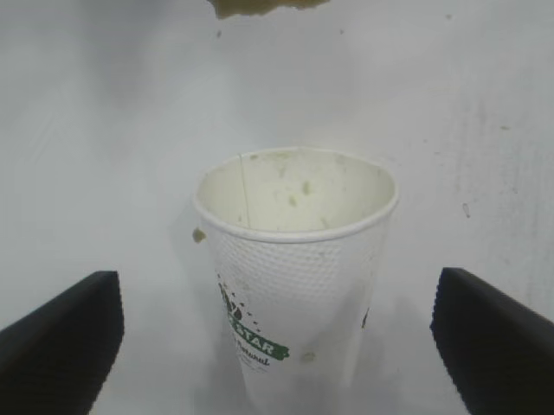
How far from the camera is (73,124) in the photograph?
11.23 inches

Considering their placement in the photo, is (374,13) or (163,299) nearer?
(374,13)

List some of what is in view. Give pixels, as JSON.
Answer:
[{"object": "cup", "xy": [294, 260]}]

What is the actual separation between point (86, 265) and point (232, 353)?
118mm

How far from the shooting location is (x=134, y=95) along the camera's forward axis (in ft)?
0.887

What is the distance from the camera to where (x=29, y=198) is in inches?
12.06

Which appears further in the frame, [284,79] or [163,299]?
[163,299]

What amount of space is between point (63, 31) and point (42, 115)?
0.181 feet

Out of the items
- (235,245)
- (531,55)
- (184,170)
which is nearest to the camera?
(235,245)

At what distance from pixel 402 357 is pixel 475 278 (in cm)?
18.5

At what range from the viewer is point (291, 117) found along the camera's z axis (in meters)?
0.252

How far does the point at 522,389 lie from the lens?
86 mm

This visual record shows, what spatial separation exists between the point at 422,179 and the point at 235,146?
0.109m

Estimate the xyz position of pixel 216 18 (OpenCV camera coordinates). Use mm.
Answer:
(-36, -98, 247)

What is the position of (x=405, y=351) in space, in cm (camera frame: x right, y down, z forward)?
(7.6, 9.6, 27.5)

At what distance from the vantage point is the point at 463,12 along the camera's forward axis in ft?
0.717

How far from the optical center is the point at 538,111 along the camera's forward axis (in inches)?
8.75

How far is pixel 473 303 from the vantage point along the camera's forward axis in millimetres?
103
